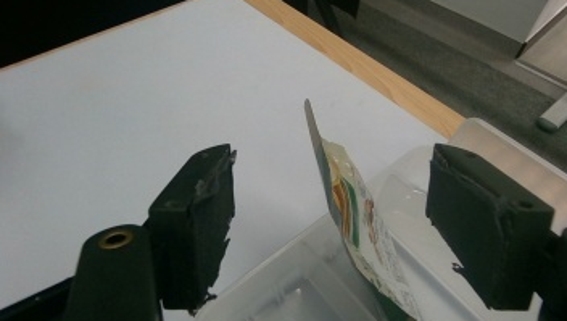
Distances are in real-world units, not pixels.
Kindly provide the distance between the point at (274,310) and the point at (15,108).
Taking depth into account, the point at (274,310) and the point at (15,108) are 0.350 metres apart.
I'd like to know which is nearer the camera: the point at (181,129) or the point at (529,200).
When the point at (181,129) and the point at (529,200) are compared by distance to the camera, the closer is the point at (529,200).
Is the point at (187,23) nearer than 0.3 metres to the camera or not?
No.
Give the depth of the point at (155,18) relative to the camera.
The camera's distance to the point at (155,18) comes out to 0.482 metres.
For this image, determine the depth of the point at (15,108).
From the look of it, the point at (15,108) is 0.386 metres from the camera.
